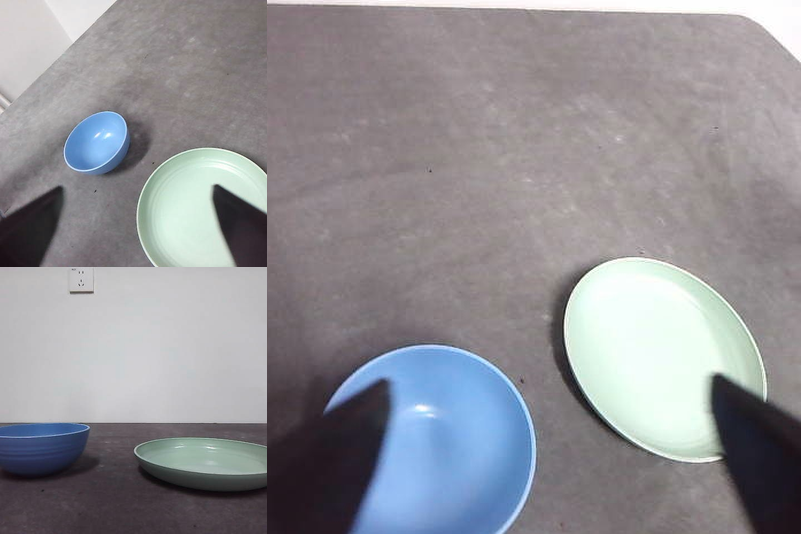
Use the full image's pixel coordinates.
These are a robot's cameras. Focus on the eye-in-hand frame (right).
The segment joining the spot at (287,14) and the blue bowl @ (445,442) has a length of 53.8 cm.
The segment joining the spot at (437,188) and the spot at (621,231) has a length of 20.6 cm.
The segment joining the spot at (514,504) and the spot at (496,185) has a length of 33.4 cm.
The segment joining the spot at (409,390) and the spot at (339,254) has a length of 14.6 cm.
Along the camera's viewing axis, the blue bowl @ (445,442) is 38.2 cm out.
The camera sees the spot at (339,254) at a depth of 45.6 cm.
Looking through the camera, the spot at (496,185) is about 56.4 cm away.
